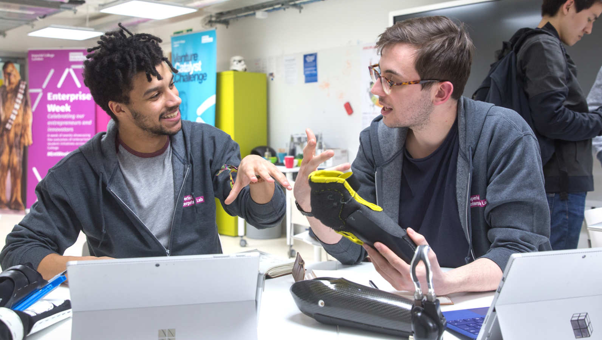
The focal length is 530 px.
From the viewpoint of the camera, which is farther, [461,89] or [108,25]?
[108,25]

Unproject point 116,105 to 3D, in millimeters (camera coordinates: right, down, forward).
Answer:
(-649, -225, 1845)

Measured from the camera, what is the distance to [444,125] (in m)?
1.66

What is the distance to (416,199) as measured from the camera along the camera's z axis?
1.72 metres

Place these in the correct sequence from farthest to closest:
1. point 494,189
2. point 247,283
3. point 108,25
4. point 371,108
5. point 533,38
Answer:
point 108,25 > point 371,108 > point 533,38 > point 494,189 > point 247,283

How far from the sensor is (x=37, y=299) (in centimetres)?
117

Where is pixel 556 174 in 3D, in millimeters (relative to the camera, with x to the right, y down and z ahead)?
(1091, 20, 2315)

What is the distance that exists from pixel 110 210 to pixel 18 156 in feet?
21.4

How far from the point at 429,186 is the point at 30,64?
6.96 metres

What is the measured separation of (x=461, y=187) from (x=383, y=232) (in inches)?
19.0

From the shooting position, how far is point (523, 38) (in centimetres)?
233

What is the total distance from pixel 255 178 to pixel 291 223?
9.04 feet

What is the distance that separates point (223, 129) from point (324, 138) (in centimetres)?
125

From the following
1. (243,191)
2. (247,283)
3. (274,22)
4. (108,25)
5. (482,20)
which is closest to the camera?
(247,283)

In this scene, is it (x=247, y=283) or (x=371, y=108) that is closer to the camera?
(x=247, y=283)

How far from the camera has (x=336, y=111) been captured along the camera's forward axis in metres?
5.74

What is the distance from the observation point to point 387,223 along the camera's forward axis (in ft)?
3.94

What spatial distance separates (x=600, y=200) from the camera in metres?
3.92

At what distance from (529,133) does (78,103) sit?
262 inches

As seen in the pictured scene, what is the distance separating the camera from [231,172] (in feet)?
5.94

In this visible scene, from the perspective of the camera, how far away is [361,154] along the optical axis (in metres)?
1.83

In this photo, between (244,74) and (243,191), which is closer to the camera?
(243,191)

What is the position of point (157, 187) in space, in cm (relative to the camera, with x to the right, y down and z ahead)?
(-49, 6, 181)
